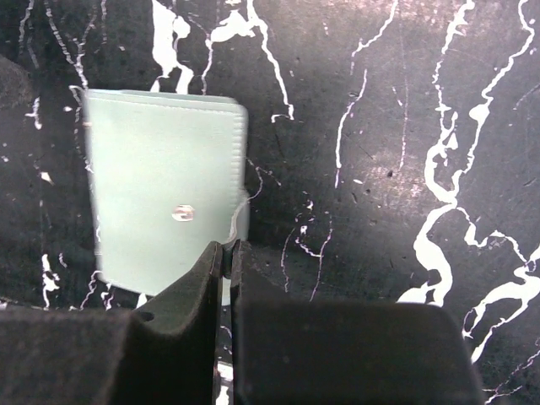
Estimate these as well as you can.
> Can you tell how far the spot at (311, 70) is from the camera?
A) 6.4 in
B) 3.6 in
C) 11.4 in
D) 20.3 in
A)
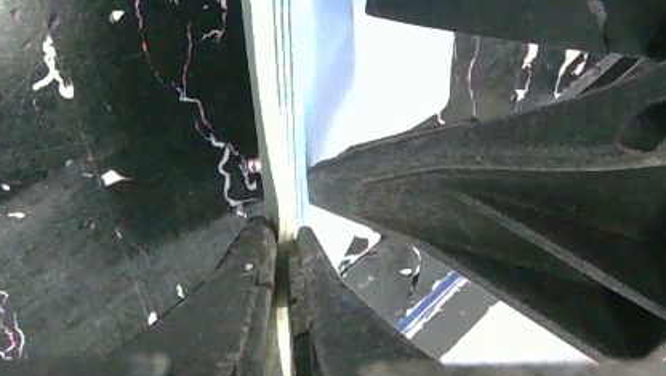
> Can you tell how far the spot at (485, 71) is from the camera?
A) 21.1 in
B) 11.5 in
B)
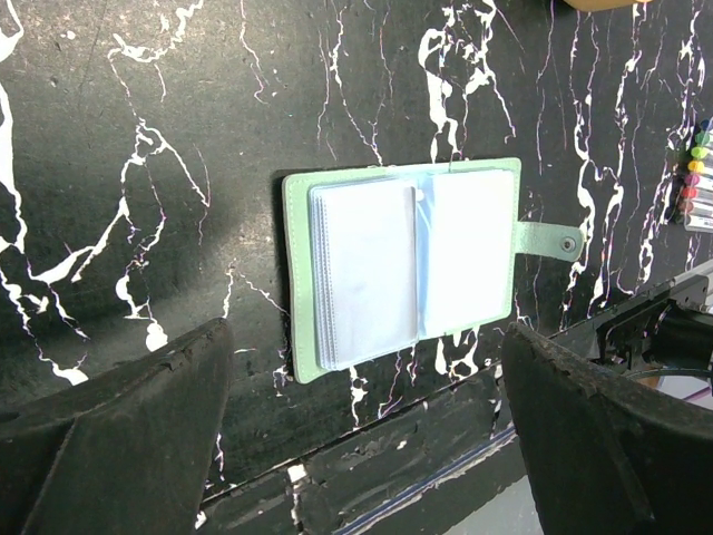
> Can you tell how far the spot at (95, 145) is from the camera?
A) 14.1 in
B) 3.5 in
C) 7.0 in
C)
